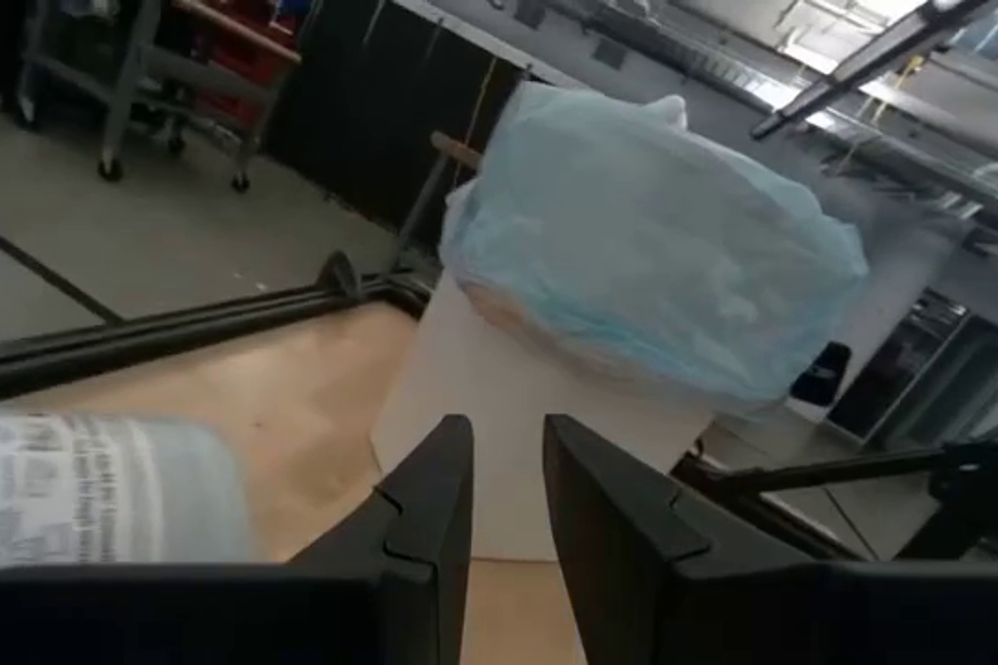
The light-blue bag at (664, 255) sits 0.245 metres from the gripper's fingertips.
